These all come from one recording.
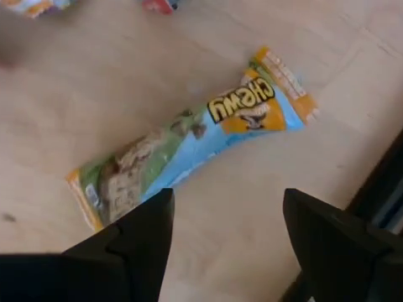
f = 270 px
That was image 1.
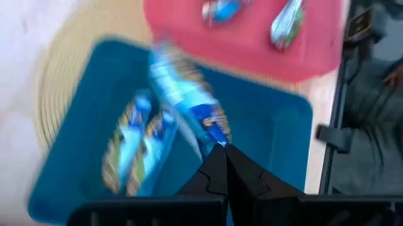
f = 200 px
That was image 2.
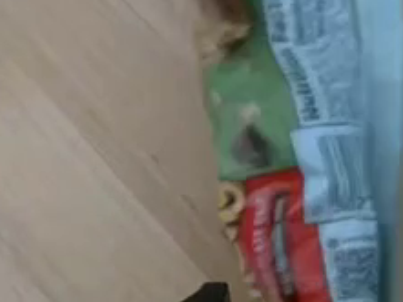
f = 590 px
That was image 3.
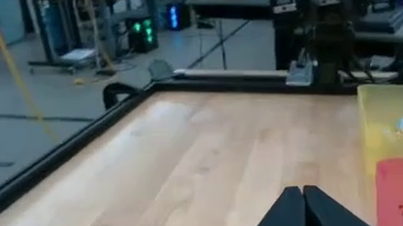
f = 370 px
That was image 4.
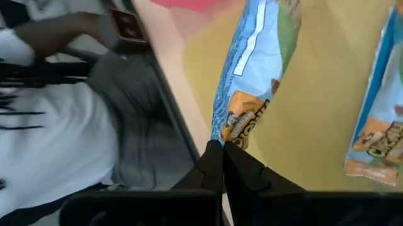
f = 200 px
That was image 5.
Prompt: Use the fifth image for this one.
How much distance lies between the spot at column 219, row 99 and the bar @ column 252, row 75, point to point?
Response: 2.1 centimeters

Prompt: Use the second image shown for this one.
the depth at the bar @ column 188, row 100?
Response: 13.6 centimeters

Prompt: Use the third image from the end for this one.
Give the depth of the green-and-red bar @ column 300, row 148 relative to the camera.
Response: 10.2 centimeters

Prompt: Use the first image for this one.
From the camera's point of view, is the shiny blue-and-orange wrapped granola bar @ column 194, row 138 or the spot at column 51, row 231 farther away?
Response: the spot at column 51, row 231

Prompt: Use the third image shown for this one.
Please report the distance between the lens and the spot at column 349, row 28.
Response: 10.5 centimeters

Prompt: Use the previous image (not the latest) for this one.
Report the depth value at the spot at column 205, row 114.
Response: 69.0 centimeters

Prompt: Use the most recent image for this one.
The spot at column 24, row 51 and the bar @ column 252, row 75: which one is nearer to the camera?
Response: the bar @ column 252, row 75

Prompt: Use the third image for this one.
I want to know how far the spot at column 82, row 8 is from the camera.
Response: 14.8 centimeters

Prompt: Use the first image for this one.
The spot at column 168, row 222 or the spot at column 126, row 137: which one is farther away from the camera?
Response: the spot at column 126, row 137

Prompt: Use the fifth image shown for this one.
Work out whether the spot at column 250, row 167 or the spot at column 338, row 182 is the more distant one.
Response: the spot at column 338, row 182

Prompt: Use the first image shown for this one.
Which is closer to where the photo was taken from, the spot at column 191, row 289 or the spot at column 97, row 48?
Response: the spot at column 97, row 48

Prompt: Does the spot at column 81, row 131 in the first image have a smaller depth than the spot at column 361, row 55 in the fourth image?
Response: yes

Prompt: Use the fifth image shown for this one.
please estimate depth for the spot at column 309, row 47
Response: 17.9 centimeters

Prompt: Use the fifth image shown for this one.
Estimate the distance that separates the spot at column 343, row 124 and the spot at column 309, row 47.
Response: 7.3 centimeters

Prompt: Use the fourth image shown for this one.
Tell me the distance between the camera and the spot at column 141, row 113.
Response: 72.7 centimeters

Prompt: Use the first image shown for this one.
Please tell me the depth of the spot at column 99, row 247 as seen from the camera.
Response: 6.0 centimeters

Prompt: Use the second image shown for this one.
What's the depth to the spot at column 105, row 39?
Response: 22.8 centimeters

